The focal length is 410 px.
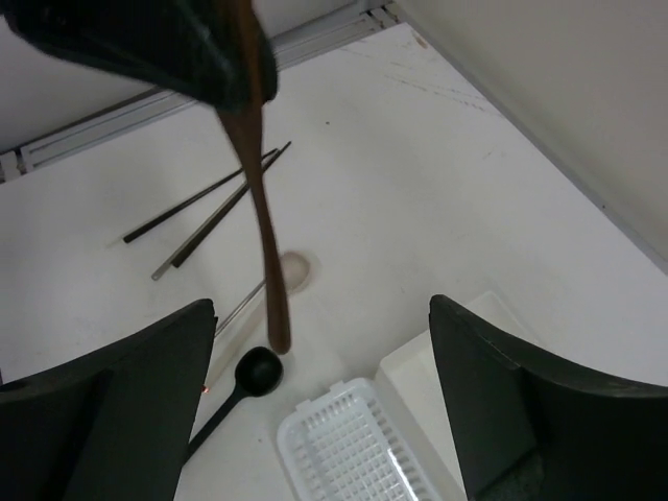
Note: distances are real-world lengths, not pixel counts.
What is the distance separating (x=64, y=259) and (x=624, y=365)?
2.110 feet

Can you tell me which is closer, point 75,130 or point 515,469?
point 515,469

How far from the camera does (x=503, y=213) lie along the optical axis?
1.673 ft

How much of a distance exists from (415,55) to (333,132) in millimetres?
201

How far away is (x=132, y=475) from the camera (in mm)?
88

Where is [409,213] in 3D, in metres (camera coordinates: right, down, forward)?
(0.091, -0.049, 0.512)

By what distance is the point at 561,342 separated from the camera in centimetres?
43.6

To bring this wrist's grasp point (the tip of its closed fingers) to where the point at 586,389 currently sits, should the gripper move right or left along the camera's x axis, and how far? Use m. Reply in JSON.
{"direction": "right", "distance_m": 0.044}

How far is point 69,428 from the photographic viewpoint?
0.224 ft

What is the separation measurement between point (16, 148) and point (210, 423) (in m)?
0.52

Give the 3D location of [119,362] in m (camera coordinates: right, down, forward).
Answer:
(-0.047, 0.024, 0.088)

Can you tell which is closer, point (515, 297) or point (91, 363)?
point (91, 363)

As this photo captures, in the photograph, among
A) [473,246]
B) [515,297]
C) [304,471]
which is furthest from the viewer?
[473,246]

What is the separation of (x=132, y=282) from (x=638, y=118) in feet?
1.97

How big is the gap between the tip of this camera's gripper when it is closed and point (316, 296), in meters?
0.32

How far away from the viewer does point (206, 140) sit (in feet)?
1.89

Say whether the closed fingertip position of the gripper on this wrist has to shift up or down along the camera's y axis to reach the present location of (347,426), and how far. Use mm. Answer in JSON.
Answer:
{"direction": "down", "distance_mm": 147}

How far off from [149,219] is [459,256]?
0.38 meters

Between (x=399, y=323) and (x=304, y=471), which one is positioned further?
(x=399, y=323)

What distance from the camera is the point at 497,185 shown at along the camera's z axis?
529mm

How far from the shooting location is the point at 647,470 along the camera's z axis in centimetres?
4.9

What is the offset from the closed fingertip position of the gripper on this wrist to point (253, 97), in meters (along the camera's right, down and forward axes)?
(-0.018, -0.062, -0.036)

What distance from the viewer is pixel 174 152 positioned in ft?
1.86

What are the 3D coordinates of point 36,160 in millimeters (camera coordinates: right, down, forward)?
(-431, -134, 585)

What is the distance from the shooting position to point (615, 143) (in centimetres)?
48.8

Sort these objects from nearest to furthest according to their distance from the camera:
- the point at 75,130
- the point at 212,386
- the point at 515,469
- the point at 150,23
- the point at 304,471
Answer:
1. the point at 515,469
2. the point at 150,23
3. the point at 304,471
4. the point at 212,386
5. the point at 75,130

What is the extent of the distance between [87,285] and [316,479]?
1.110 ft
